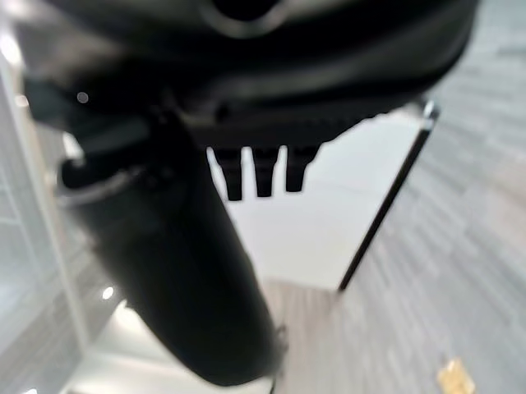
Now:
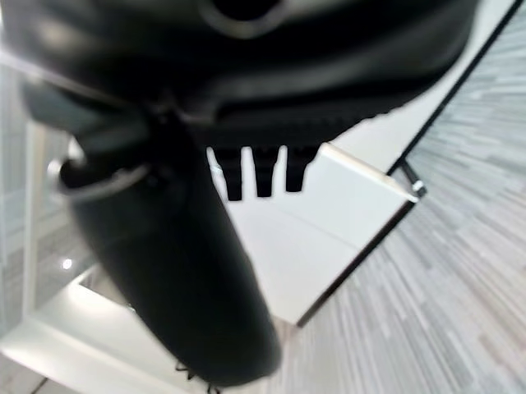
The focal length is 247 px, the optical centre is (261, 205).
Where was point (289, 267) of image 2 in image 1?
[316, 235]
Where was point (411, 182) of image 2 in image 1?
[421, 108]
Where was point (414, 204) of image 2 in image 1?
[429, 131]
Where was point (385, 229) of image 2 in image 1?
[406, 165]
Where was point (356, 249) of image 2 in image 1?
[381, 197]
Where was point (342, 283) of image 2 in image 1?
[375, 234]
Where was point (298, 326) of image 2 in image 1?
[341, 289]
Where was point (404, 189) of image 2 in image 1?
[416, 117]
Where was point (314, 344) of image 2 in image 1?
[362, 302]
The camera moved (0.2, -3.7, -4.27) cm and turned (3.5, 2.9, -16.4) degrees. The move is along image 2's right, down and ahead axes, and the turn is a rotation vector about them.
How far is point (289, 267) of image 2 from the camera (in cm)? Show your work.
Match in image 1: (316, 235)
Lens distortion: small
Corrected for the turn = (316, 235) rotated by (-3.5, -2.9, 16.4) degrees = (291, 263)
Shift in y = 263 − 267 = -4 px, too small to triangulate
Depth by eye ≈ 134.7 cm
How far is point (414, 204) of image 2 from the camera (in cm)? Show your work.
Match in image 1: (429, 131)
Lens distortion: small
Corrected for the turn = (429, 131) rotated by (-3.5, -2.9, 16.4) degrees = (421, 195)
Shift in y = 195 − 204 = -9 px, too small to triangulate
Depth by eye ≈ 107.3 cm
